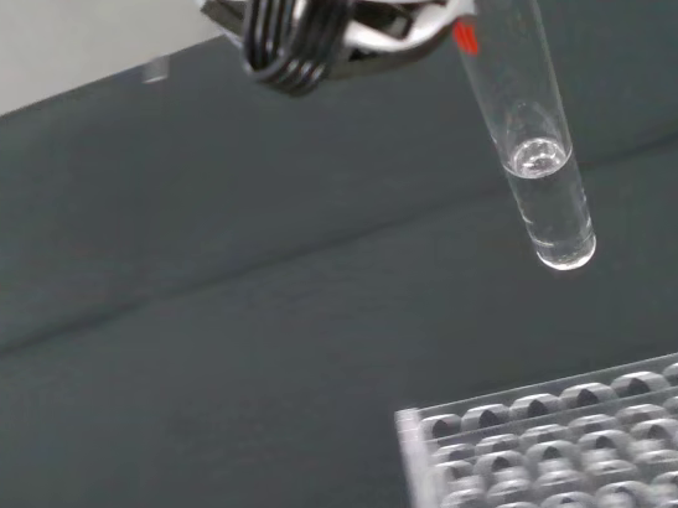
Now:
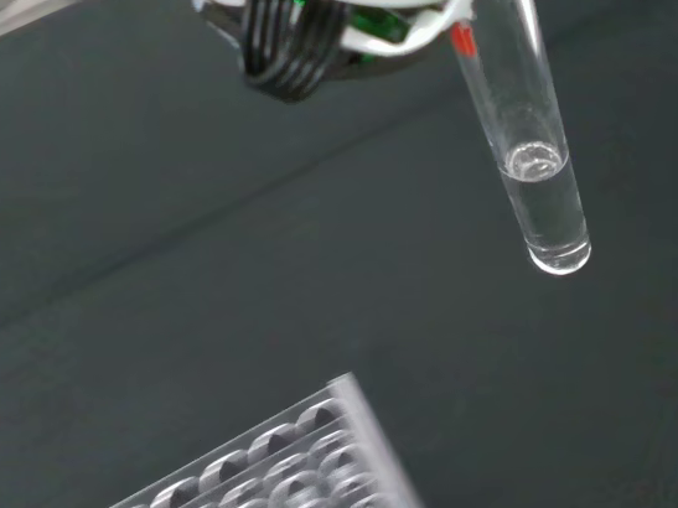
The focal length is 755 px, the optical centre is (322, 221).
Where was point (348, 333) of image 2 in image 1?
out of view
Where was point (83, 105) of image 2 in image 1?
[566, 10]
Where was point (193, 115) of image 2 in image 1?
out of view
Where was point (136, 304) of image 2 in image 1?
[626, 198]
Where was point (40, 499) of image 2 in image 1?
[532, 349]
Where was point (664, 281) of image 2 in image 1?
out of view
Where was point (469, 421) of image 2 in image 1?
out of view
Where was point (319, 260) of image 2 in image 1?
out of view
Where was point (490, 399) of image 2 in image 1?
out of view
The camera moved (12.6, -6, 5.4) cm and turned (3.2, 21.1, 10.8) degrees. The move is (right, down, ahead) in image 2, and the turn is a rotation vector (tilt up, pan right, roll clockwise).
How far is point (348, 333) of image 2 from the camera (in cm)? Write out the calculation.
Same point in image 1: out of view, so can't triangulate
Depth ≈ 46.4 cm
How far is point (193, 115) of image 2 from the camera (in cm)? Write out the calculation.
Same point in image 1: out of view, so can't triangulate
Depth ≈ 61.3 cm
